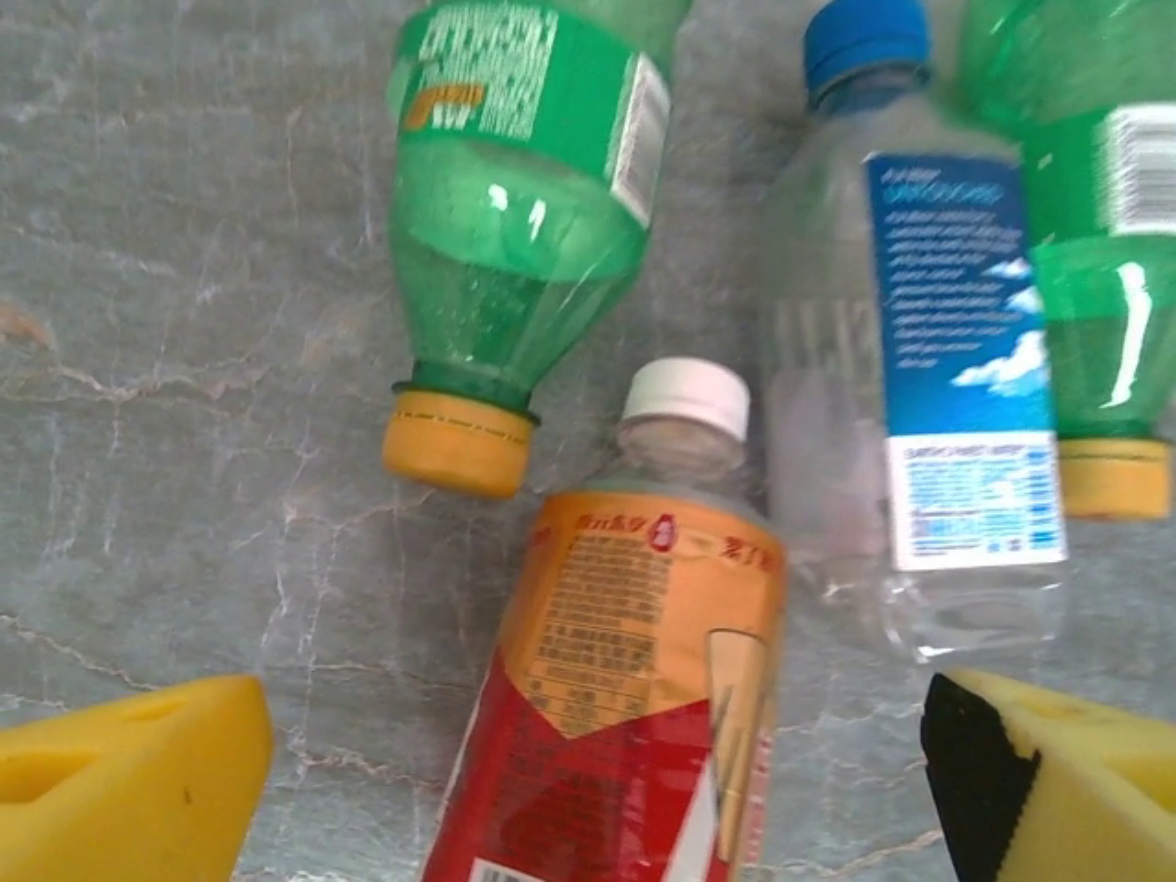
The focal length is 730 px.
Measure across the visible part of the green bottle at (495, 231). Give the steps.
Physical size ≈ 5.3 cm
Edge pixels: (392, 213), (642, 258)
Size in pixels = √((642 - 392)² + (258 - 213)²) = 254 px
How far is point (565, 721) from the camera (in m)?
0.128
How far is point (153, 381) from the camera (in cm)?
17.4
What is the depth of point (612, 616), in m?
0.134
